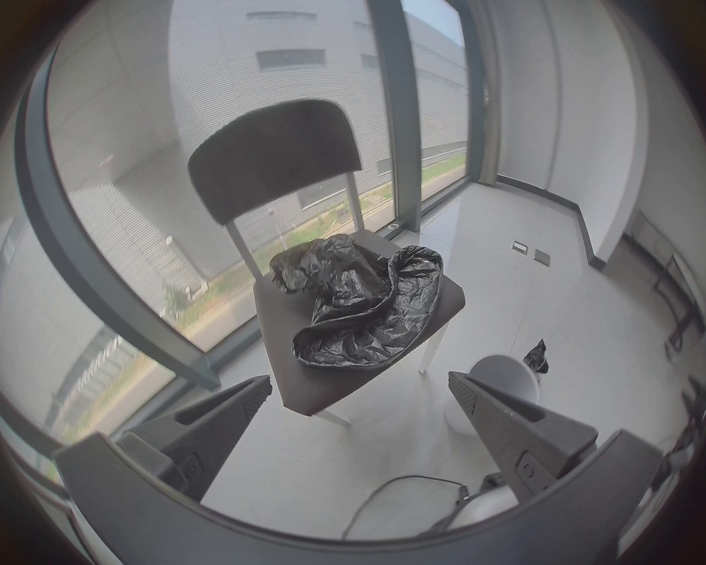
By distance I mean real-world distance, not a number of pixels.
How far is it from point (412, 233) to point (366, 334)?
3.777ft

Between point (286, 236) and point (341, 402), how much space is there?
709mm

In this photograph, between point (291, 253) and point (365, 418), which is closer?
point (291, 253)

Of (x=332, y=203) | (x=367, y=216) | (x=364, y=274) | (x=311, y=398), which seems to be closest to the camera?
(x=311, y=398)

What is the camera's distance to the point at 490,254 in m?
1.022

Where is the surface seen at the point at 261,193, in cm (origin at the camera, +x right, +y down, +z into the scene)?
(-19.9, -19.7, 37.0)

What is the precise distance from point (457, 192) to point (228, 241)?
2052 mm

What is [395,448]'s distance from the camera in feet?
1.566

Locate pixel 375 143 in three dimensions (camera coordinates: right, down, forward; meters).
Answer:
(0.125, -0.767, 0.896)

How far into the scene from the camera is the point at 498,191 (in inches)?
66.80

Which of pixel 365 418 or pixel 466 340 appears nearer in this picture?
pixel 365 418

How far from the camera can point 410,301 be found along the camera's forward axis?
331 millimetres

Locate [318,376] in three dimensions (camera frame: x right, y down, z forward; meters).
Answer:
(-0.052, 0.139, 0.265)

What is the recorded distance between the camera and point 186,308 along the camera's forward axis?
60.7cm

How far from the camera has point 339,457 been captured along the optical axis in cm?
47.7

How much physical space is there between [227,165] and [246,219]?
1.273ft

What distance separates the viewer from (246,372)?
71.4 centimetres

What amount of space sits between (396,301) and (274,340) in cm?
23.1

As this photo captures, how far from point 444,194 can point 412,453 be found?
1.858m

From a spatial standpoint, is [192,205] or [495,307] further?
[495,307]

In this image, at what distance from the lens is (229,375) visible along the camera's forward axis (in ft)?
2.321

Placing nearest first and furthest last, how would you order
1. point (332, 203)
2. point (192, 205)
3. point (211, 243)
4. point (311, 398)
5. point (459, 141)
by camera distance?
point (311, 398), point (192, 205), point (211, 243), point (332, 203), point (459, 141)

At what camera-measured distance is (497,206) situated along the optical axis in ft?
4.744
